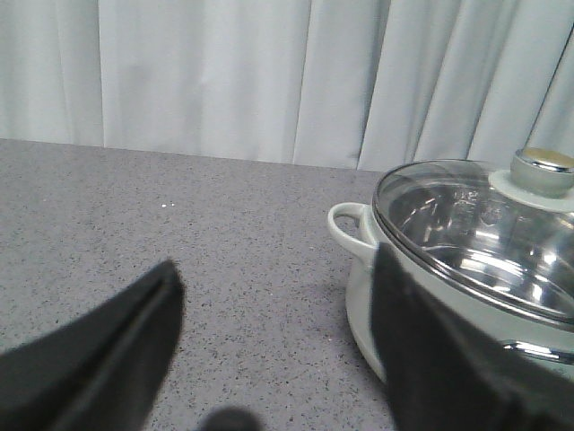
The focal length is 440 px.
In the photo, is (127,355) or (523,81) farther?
(523,81)

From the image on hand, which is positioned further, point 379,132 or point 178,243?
point 379,132

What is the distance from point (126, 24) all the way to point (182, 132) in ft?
0.592

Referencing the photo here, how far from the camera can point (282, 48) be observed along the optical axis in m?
0.674

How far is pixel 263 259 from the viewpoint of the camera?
50.8cm

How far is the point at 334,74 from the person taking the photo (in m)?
0.693

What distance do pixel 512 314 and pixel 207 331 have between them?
0.253m

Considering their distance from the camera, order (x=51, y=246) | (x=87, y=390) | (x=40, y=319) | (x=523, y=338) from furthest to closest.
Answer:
(x=51, y=246) > (x=40, y=319) > (x=523, y=338) > (x=87, y=390)

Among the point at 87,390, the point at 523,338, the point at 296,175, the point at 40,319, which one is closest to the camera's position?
the point at 87,390

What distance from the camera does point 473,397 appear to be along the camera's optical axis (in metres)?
0.073

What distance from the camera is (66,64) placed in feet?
2.216

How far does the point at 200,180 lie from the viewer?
0.674 metres

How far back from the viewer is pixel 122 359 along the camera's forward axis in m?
0.079

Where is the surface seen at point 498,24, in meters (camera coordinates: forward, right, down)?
(0.678, 0.322, -0.261)

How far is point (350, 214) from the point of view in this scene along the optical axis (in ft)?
1.275

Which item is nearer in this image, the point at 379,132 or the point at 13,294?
the point at 13,294

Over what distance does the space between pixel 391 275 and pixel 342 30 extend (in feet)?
2.031

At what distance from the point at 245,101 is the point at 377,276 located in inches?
24.93

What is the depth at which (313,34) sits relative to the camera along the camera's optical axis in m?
0.664

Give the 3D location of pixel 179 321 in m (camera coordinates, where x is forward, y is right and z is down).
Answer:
(0.105, -0.026, 0.030)

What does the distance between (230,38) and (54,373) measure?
2.169 feet

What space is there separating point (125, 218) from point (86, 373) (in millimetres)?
517

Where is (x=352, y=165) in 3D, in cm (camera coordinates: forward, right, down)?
(77.5, 11.5, -5.3)
